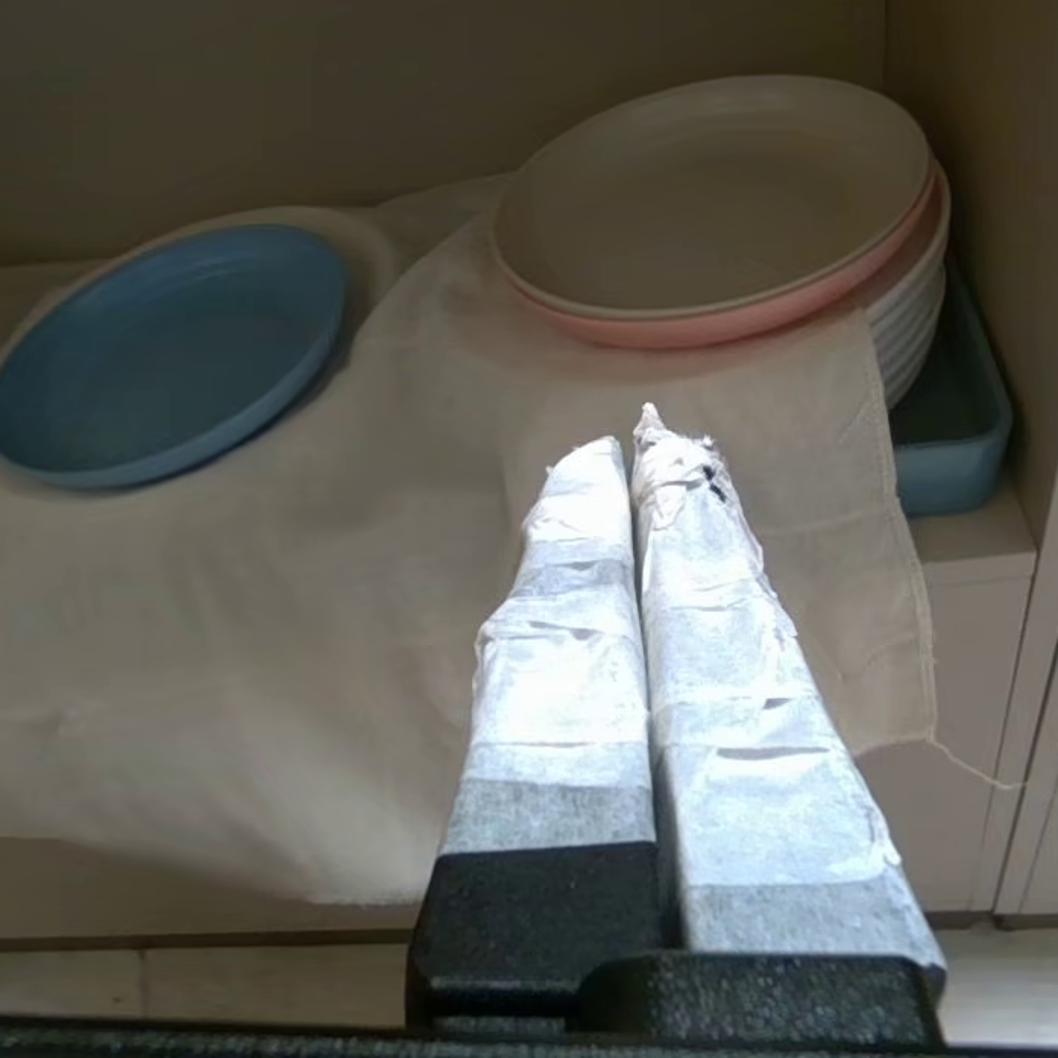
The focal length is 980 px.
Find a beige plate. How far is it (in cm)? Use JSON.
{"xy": [712, 196], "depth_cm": 47.8}
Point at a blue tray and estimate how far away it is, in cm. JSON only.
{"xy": [955, 419], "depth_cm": 41.1}
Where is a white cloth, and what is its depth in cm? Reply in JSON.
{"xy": [182, 632], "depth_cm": 45.9}
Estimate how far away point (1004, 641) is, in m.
0.44
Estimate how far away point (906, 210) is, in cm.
38.9
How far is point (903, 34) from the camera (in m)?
0.53
